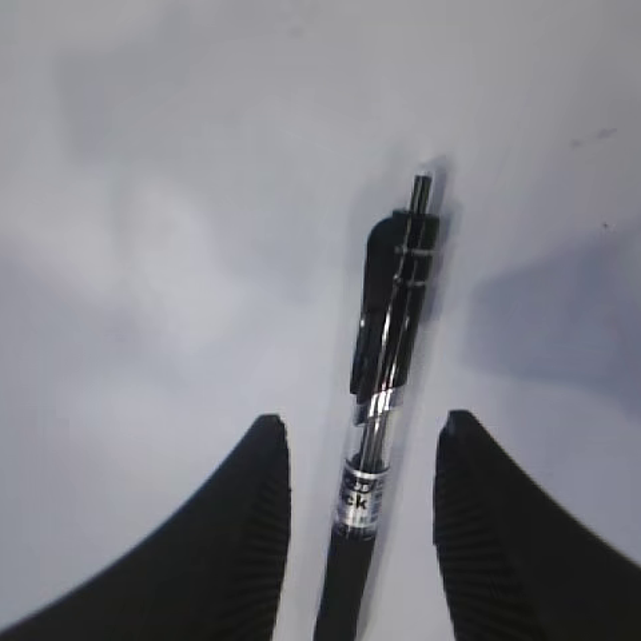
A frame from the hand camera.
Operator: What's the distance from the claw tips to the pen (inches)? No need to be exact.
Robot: 2
